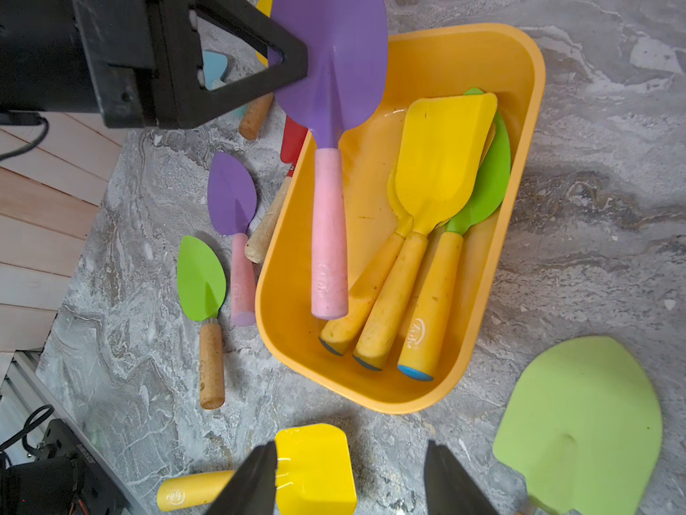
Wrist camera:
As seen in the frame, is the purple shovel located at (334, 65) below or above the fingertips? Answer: In the frame, the purple shovel located at (334, 65) is above the fingertips.
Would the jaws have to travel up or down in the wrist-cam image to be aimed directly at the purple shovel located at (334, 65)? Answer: It has to go up to point at the purple shovel located at (334, 65).
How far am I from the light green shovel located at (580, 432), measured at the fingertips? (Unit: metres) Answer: approx 0.176 m
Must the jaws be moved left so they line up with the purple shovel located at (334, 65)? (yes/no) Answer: yes
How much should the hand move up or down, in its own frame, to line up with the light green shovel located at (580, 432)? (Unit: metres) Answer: In the gripper's frame, the vertical correction needed to align with the light green shovel located at (580, 432) is 0.078 m down.
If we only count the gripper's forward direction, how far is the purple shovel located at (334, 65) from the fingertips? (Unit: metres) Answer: 0.160 m from the fingertips.
